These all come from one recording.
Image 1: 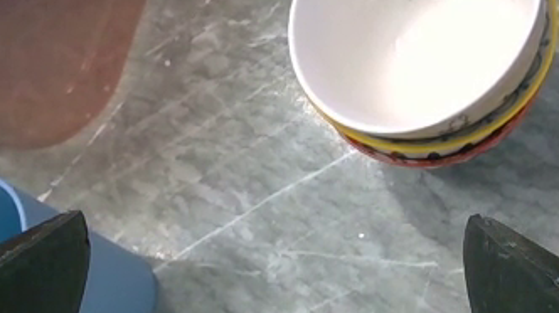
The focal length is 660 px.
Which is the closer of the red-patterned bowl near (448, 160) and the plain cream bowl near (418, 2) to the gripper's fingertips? The red-patterned bowl
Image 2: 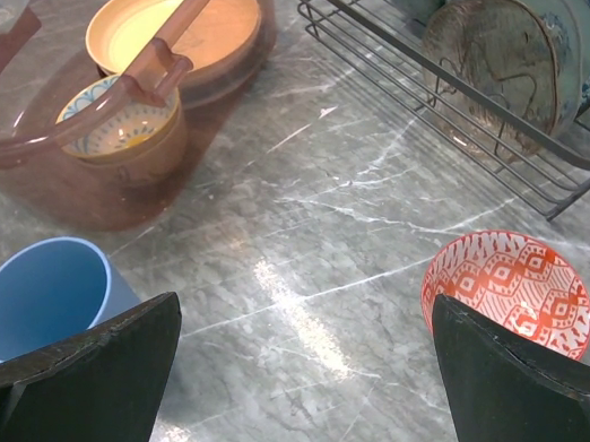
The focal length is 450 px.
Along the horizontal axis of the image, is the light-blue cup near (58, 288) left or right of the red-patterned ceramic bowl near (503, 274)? Left
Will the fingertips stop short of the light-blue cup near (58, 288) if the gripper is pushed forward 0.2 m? No
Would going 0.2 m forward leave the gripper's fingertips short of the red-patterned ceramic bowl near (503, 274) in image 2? No
